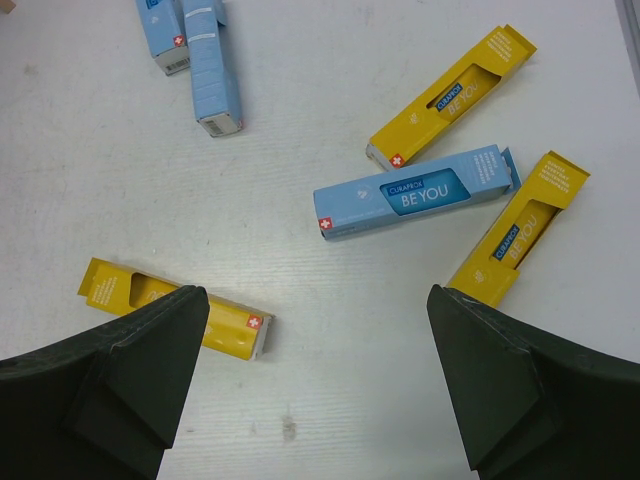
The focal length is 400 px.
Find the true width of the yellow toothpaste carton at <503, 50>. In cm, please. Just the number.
3.8
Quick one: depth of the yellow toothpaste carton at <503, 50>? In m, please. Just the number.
0.337
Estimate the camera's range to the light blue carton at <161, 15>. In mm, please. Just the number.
393
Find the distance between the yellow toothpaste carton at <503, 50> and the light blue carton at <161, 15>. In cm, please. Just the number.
32.9
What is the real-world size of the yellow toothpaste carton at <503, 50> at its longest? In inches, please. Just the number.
6.8
